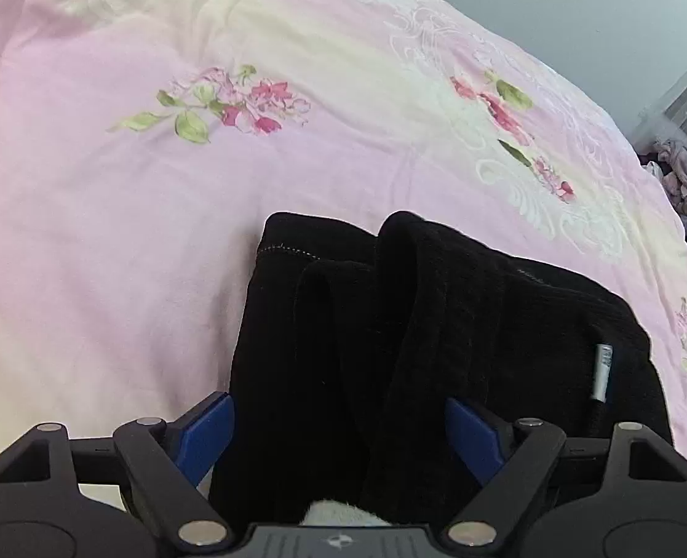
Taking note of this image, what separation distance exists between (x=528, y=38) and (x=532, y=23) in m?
0.072

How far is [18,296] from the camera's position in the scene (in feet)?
0.619

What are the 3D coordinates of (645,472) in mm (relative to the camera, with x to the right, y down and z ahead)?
(64, 40, 75)

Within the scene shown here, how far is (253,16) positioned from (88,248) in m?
0.314

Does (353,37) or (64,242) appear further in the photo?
(353,37)

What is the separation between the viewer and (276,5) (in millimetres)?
440

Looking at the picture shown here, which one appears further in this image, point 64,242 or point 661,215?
point 661,215

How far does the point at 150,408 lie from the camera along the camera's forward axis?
0.193 m

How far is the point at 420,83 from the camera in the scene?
0.472 metres

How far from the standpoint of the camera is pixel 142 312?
21.8cm

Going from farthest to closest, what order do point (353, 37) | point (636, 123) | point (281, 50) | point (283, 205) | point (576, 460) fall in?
1. point (636, 123)
2. point (353, 37)
3. point (281, 50)
4. point (283, 205)
5. point (576, 460)

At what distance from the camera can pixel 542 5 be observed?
1479 mm

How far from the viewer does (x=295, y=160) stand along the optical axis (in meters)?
0.331

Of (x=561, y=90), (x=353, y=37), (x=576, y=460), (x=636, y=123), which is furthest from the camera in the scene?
(x=636, y=123)

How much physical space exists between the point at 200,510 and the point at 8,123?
306 mm

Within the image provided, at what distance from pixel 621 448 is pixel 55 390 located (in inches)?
8.46

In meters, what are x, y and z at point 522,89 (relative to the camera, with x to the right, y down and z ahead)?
(0.270, -0.287, 0.608)

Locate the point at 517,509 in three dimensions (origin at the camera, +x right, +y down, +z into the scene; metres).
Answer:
(0.029, 0.038, 0.064)

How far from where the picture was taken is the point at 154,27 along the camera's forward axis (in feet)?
1.153

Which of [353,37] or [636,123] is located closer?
[353,37]

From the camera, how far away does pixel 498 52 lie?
0.679 meters

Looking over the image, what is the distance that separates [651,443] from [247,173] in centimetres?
28.4

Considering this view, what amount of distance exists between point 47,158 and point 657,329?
0.599 meters
